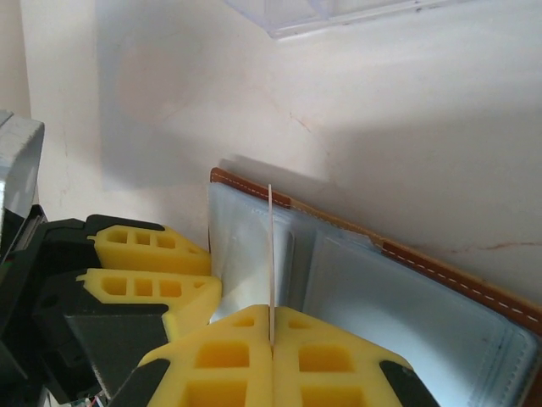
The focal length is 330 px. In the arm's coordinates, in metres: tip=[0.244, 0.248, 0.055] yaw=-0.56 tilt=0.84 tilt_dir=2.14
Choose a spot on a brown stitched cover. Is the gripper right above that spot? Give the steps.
Brown stitched cover: at (517, 309)
Going straight down, the gripper lands at: (329, 296)
Offset right in the image ~ 0.050 m
Offset up in the image ~ 0.008 m, ignoring height (the point only appears below the landing spot because of the viewpoint)
Image right, in the arm's axes = (cos(yaw), sin(yaw)) = (cos(-0.56), sin(-0.56)) = (0.847, -0.531)
Image up, in the arm's axes = (-sin(yaw), cos(yaw)) = (0.531, 0.847)
Move = offset right * image right + offset up * image up = 0.050 * (0.847, -0.531) + 0.008 * (0.531, 0.847) = (0.047, -0.020) m
Goal = tip + move = (0.244, 0.248) + (0.047, -0.020) = (0.291, 0.228) m
Length of the move = sqrt(0.047**2 + (-0.020)**2) = 0.051 m
Lined up (within 0.02 m)? 0.051 >= 0.02, so no
